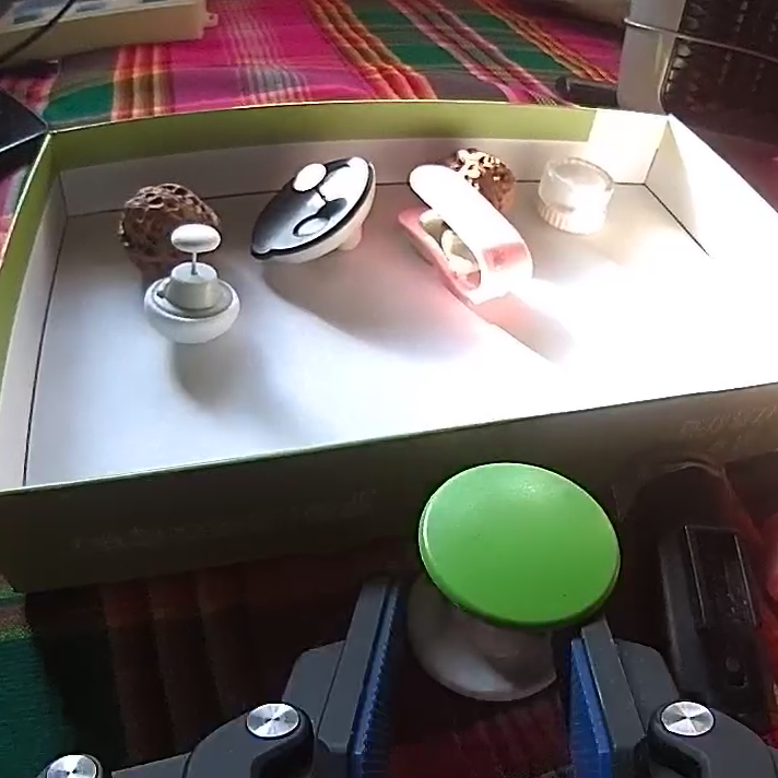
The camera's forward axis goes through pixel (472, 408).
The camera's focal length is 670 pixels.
Q1. Express the location of the pink clip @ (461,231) relative to the camera as a 3D vector in mm, with the axes being x right, y down, z forward.
A1. [-4, -55, 190]

